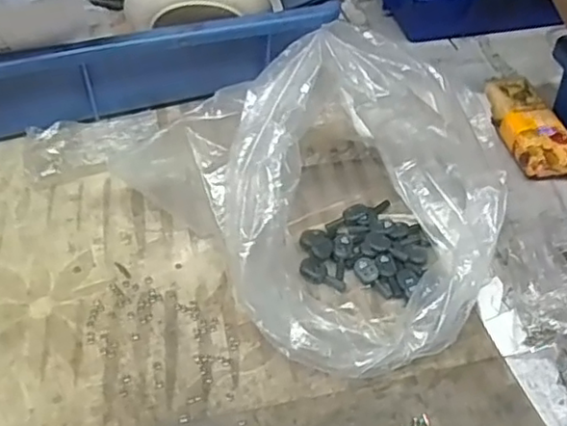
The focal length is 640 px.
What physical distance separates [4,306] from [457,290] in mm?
291

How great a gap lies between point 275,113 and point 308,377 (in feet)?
0.54

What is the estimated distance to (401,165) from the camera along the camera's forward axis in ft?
1.50

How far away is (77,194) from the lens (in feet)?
1.63

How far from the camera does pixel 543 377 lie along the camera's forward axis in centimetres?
39.9

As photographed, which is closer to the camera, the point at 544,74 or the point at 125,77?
the point at 125,77

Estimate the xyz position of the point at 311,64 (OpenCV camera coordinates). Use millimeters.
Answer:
(18, -93, 403)

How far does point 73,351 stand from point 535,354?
0.975ft

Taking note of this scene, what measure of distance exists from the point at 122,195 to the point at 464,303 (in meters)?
0.26

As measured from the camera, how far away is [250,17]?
524 millimetres

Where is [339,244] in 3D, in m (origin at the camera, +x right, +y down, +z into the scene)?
(0.040, 0.022, 0.454)

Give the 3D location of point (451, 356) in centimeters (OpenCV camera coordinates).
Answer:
(10.9, 9.3, 40.5)

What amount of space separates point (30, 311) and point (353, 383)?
21.3 cm

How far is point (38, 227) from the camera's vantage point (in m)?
0.47

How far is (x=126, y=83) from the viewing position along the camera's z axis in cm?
53.5

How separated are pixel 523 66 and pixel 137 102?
371 millimetres

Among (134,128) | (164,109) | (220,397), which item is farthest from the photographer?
(164,109)

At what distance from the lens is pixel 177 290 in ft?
1.44

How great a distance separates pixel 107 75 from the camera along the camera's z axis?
516 mm

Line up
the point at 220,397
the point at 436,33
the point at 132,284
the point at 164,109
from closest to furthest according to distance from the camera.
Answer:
the point at 220,397
the point at 132,284
the point at 164,109
the point at 436,33

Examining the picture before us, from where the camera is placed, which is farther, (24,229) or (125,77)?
(125,77)

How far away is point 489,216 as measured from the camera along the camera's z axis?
0.41 meters

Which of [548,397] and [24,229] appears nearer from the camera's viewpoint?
[548,397]
